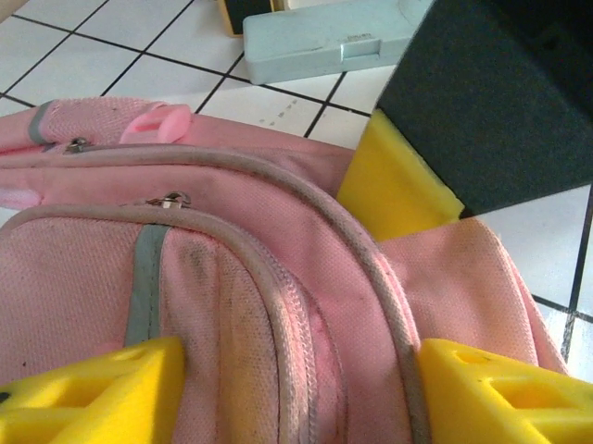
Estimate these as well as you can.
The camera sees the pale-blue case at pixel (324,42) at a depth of 303 mm.
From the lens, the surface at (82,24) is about 400 mm away.
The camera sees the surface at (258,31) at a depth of 318 mm.
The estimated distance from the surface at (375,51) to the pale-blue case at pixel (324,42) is 44 mm.
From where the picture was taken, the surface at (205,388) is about 92 mm away.
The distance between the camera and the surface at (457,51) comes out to 77 mm.
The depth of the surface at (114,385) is 69 mm.
